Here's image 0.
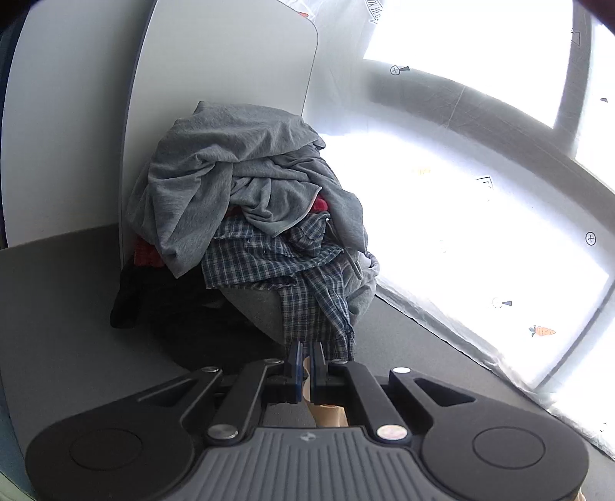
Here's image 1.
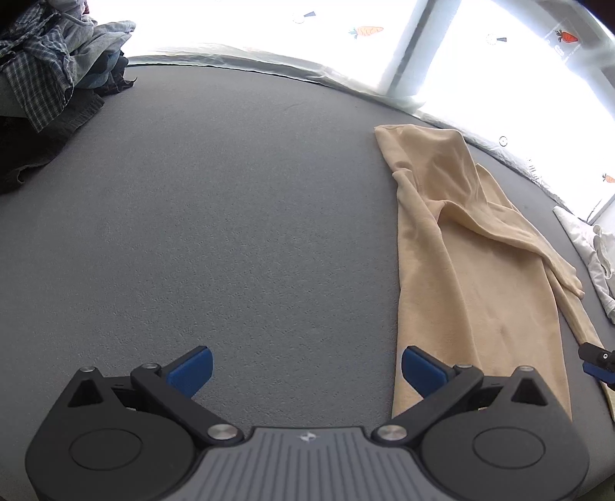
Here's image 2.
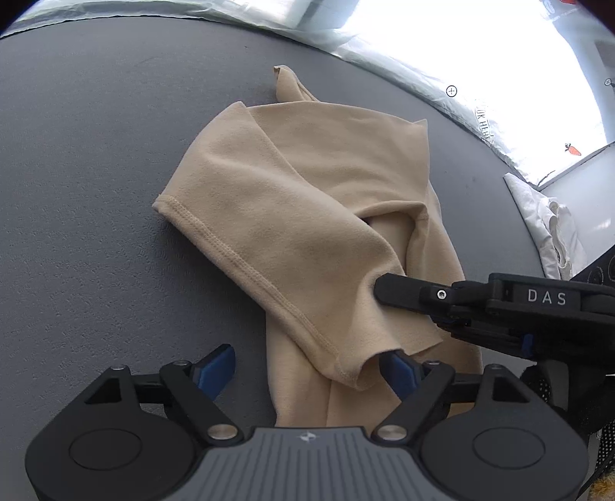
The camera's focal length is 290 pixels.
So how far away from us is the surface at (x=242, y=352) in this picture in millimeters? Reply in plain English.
Measured from the camera, the surface at (x=242, y=352) is 162 mm away.

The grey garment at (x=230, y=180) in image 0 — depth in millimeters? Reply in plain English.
As far as I can tell, the grey garment at (x=230, y=180) in image 0 is 318 mm from the camera.

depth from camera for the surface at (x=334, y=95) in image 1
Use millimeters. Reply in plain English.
From the lens, the surface at (x=334, y=95) in image 1 is about 485 mm away.

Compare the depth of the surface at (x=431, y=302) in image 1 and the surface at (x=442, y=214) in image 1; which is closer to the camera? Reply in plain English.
Comparing the surface at (x=431, y=302) in image 1 with the surface at (x=442, y=214) in image 1, the nearer to the camera is the surface at (x=431, y=302) in image 1.

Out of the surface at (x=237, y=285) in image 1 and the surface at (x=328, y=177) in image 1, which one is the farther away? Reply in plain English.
Between the surface at (x=237, y=285) in image 1 and the surface at (x=328, y=177) in image 1, the greater distance from the camera belongs to the surface at (x=328, y=177) in image 1.

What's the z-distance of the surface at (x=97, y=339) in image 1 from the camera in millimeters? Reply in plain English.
The depth of the surface at (x=97, y=339) in image 1 is 160 mm.

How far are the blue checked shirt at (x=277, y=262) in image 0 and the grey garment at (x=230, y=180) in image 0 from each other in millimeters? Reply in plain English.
The 3D distance between the blue checked shirt at (x=277, y=262) in image 0 and the grey garment at (x=230, y=180) in image 0 comes to 114 mm.

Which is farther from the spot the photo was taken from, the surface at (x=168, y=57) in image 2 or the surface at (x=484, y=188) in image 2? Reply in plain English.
In terms of distance to the camera, between the surface at (x=168, y=57) in image 2 and the surface at (x=484, y=188) in image 2 the larger belongs to the surface at (x=484, y=188) in image 2.

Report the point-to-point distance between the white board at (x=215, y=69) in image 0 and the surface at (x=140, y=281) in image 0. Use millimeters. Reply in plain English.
The distance from the white board at (x=215, y=69) in image 0 to the surface at (x=140, y=281) in image 0 is 350 mm.

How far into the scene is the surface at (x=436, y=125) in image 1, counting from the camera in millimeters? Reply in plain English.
The surface at (x=436, y=125) in image 1 is at a depth of 547 mm.

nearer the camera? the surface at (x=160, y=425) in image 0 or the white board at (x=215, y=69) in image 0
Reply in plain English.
Of the surface at (x=160, y=425) in image 0 and the white board at (x=215, y=69) in image 0, the one in front from the camera's view is the surface at (x=160, y=425) in image 0.

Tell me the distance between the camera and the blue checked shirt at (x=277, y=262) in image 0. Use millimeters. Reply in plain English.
The blue checked shirt at (x=277, y=262) in image 0 sits 311 mm from the camera.

